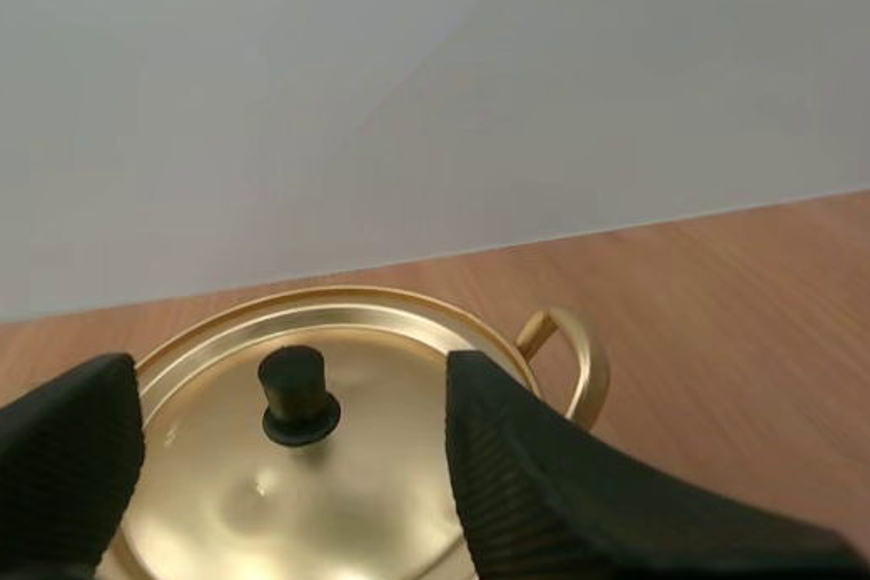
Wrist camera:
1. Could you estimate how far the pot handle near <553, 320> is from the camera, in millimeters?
It's about 239 millimeters away.
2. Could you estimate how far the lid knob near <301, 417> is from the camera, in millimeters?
It's about 216 millimeters away.
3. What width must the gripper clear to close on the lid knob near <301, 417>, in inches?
I'd say 0.9 inches.
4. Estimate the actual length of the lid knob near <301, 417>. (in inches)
About 1.3 inches, I think.
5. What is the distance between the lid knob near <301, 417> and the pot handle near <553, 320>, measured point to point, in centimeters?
About 9.8 centimeters.
